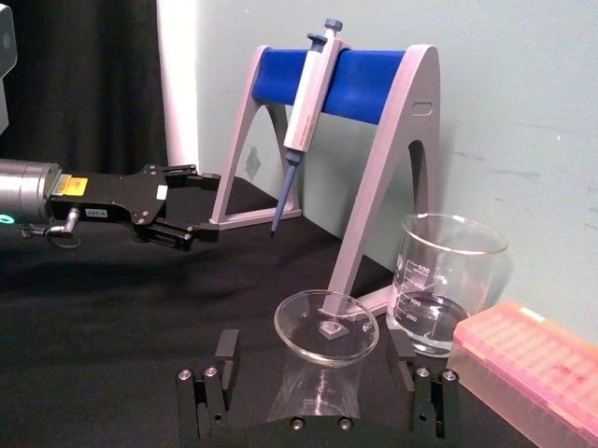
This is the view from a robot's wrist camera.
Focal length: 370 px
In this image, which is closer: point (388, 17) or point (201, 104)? point (388, 17)
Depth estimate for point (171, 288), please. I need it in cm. 42.5
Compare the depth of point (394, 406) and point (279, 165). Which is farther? point (279, 165)
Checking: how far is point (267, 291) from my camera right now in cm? 43.5
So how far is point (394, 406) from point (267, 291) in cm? 19.0
